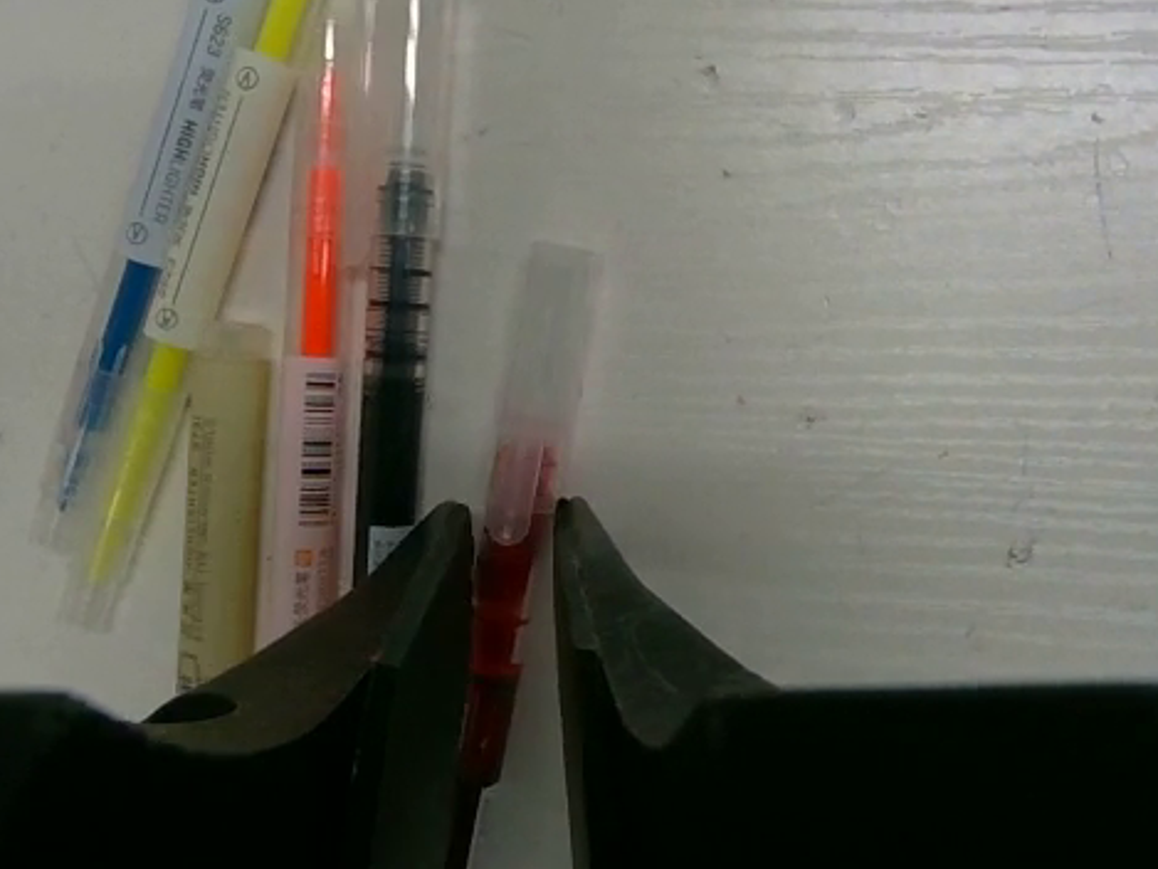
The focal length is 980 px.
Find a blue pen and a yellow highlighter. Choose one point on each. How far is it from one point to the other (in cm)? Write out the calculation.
Blue pen: pixel (228, 6), depth ≈ 15.5 cm
Yellow highlighter: pixel (255, 97), depth ≈ 15.5 cm
Gap in the image plane ≈ 1.5 cm
Depth gap = 15.5 - 15.5 = 0.0 cm
Distance = sqrt(gap in the image plane^2 + depth gap^2) = sqrt(1.5^2 + 0.0^2) = 1.5 cm
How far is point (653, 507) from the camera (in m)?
0.147
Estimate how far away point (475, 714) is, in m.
0.149
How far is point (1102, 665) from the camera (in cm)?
13.5
